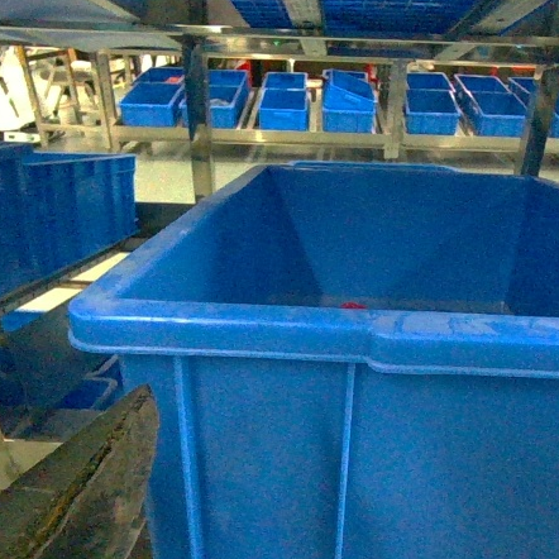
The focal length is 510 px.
Does the big blue crate near <415, 344> sit on the left-hand side of the gripper in this picture?
no
Checking: how far is the big blue crate near <415, 344> from my camera right now?
7.0in
